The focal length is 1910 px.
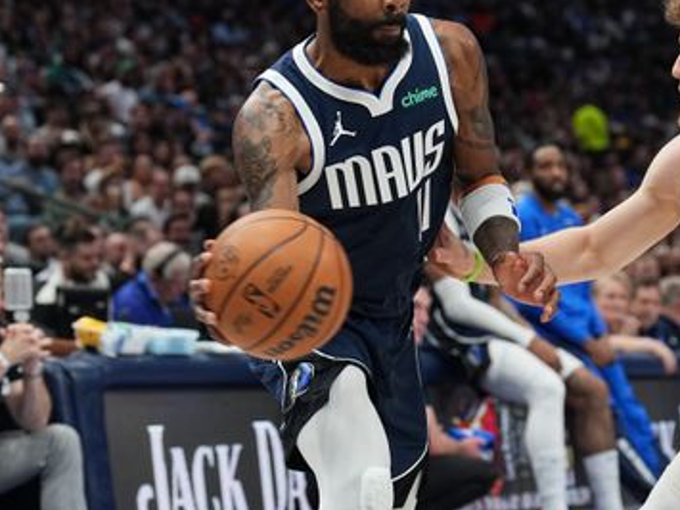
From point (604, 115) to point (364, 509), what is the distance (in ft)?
84.1

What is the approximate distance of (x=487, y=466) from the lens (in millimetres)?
9116

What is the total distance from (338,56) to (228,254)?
75 centimetres

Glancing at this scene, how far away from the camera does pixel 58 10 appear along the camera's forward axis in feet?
72.6

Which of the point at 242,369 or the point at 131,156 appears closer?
the point at 242,369

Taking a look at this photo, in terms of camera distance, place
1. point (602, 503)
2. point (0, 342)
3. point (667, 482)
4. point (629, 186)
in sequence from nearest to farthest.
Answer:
1. point (667, 482)
2. point (0, 342)
3. point (602, 503)
4. point (629, 186)

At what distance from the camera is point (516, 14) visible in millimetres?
31777

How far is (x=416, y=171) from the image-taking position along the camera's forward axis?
15.3 ft

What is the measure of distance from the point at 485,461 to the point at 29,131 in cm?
914

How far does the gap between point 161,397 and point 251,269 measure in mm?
4446

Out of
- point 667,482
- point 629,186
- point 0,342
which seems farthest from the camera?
point 629,186

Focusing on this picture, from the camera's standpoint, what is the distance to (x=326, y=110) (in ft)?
14.9

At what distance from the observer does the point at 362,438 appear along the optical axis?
4.28 meters

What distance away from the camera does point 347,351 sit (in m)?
4.42

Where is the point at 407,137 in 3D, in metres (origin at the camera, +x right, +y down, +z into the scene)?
(0.16, -0.28, 4.61)

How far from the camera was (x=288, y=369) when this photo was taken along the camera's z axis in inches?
175

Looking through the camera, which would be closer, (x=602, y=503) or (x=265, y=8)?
(x=602, y=503)

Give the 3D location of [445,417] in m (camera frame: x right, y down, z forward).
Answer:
(0.54, 0.83, 9.70)

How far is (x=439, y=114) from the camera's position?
4.70 meters

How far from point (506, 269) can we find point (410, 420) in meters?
0.44

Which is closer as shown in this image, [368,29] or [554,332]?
[368,29]

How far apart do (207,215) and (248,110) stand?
856cm

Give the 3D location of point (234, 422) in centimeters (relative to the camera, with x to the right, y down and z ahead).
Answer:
(-48, 76, 863)
